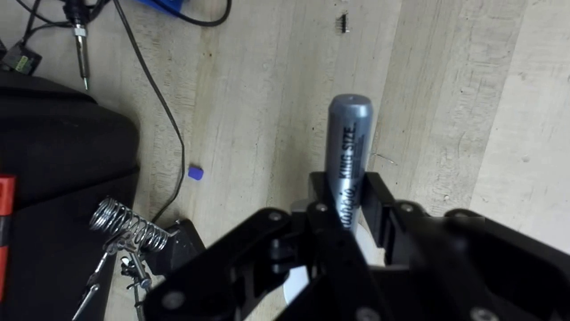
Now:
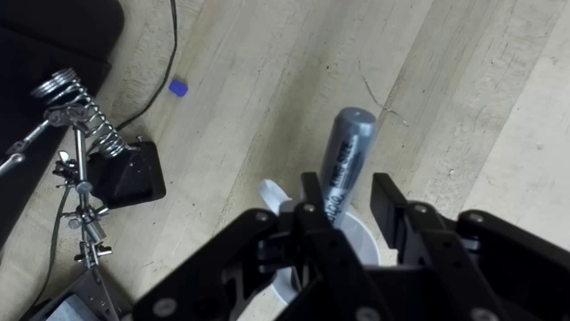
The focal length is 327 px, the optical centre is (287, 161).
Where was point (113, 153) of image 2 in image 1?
[160, 247]
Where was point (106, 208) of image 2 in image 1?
hidden
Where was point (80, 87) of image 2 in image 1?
[122, 207]
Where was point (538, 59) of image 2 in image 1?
[506, 78]
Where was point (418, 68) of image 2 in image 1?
[393, 112]
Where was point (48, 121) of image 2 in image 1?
[107, 253]
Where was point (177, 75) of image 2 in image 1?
[191, 162]
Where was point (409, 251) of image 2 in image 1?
on the gripper
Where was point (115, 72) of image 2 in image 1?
[144, 170]
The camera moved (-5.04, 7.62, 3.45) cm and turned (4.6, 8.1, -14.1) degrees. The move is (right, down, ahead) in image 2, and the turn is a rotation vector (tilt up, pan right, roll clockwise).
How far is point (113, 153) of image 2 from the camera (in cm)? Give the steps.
Same point in image 1: (160, 247)
Lens distortion: small
Without the rotation = (160, 247) rotated by (-4.6, -8.1, 14.1) degrees = (77, 240)
Parallax in y = 240 − 153 = 87 px
Pixels from centre = 240 − 161 = 79 px
Depth = (focal length × move down − pixels from centre × move ahead) / parallax = (327 × 7.62 − 79 × 3.45) / 87 = (2491.74 − 272.55) / 87 = 2219.19 / 87 = 25.5 cm
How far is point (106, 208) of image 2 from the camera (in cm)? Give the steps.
Same point in image 1: hidden, so can't triangulate
Depth ≈ 29.9 cm
